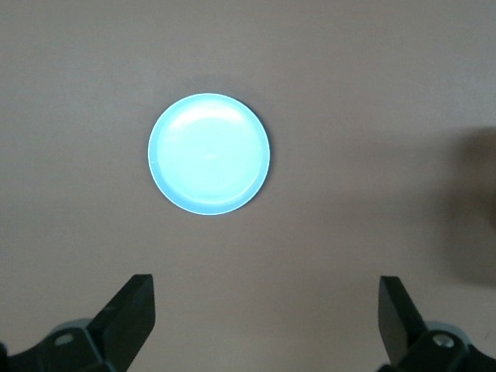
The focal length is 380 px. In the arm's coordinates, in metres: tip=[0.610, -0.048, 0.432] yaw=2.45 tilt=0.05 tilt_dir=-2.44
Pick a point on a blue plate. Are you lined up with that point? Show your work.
Blue plate: pixel (209, 155)
Going straight down, the gripper lands at: (282, 181)
Offset right in the picture ≈ -0.111 m
Offset up in the picture ≈ 0.043 m
Picture right, in the arm's axes = (cos(yaw), sin(yaw)) = (cos(2.45), sin(2.45)) = (-0.770, 0.638)
Picture up, in the arm's axes = (-sin(yaw), cos(yaw)) = (-0.638, -0.770)
Move = offset right × picture right + offset up × picture up = -0.111 × (-0.770, 0.638) + 0.043 × (-0.638, -0.770) = (0.058, -0.104) m
Target = tip + move = (0.610, -0.048) + (0.058, -0.104) = (0.668, -0.152) m
Distance to move = √(0.058² + (-0.104)²) = 0.119 m
Lined up (within 0.02 m)? 0.119 ≥ 0.02, so no
